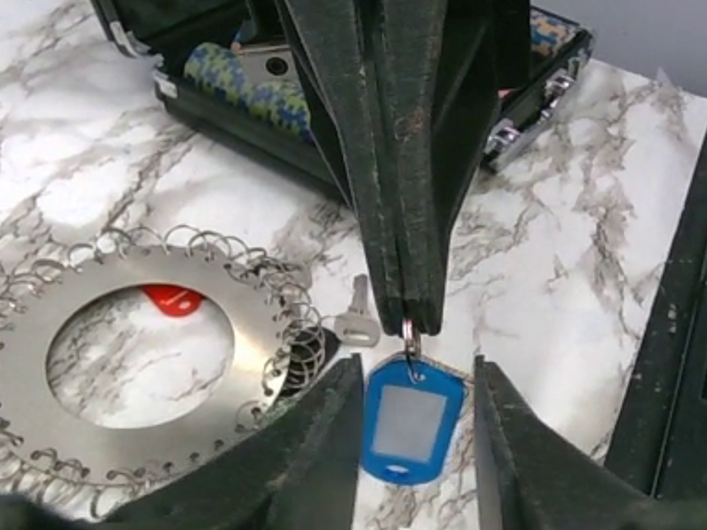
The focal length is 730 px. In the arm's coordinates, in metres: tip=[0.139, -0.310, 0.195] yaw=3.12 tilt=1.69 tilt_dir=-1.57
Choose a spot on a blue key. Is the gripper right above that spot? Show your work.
Blue key: at (412, 425)
Where the gripper would land: (414, 391)
Error right in the picture: about 0.001 m
Error up in the picture: about -0.004 m
Picture right, in the arm's axes = (cos(yaw), sin(yaw)) = (cos(3.12), sin(3.12)) = (-1.000, 0.022)
Picture up, in the arm's axes = (-sin(yaw), cos(yaw)) = (-0.022, -1.000)
Move = error right * picture right + error up * picture up = 0.001 * (-1.000, 0.022) + (-0.004) * (-0.022, -1.000) = (-0.001, 0.004) m
New position = tip + move = (0.139, -0.310) + (-0.001, 0.004) = (0.138, -0.306) m
Length of the move = sqrt((-0.001)^2 + 0.004^2) = 0.004 m
Lined up (within 0.02 m)? 0.004 < 0.02, so yes
